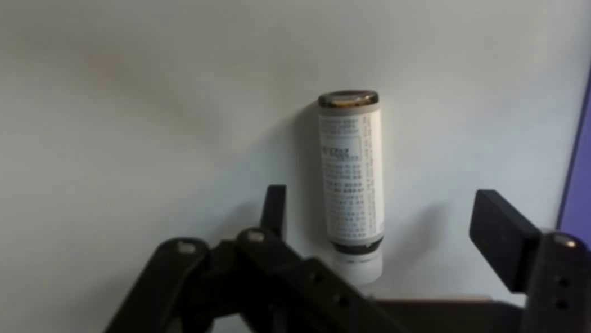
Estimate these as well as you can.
(1) Determine whether the bottle at <354, 174> is located at a distance greater than 7 cm from the camera. Return a boolean.
Solution: true
(2) Give the depth of the point at <510, 17> relative to the camera. Reply in plain English.
Solution: Depth: 15.8 cm.
(3) How far does the camera sit from the point at <490, 66>? Reply in plain English.
Solution: Estimated at 16.3 cm.
(4) is the point at <221, 39> further away than 7.7 cm from cam
Return a boolean.
Solution: true
(5) If I drew a straight line from the point at <510, 17> to the point at <587, 175>, how long would it be? Reply in plain English.
Solution: The distance is about 7.7 cm.
(6) Camera-to-point at <587, 175> range? Reply in plain English.
Solution: Estimated at 17.5 cm.
